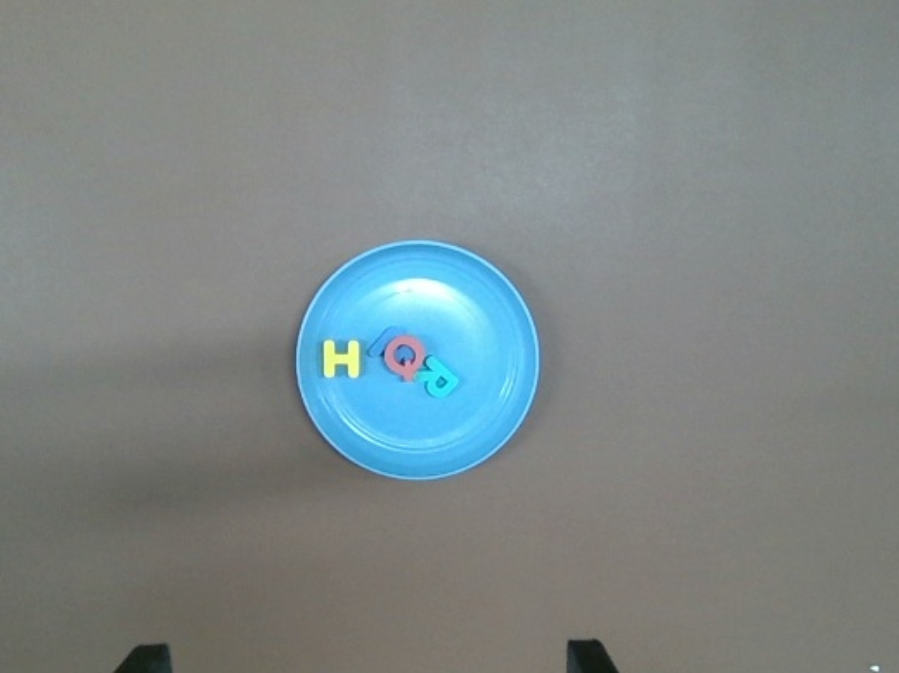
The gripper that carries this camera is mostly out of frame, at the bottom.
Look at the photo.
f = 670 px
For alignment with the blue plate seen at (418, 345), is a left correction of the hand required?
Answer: no
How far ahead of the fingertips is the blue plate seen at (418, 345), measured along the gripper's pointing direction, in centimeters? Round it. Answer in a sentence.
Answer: Counting only the direction the gripper points, the blue plate seen at (418, 345) is ahead of the jaw tips by 40 cm.
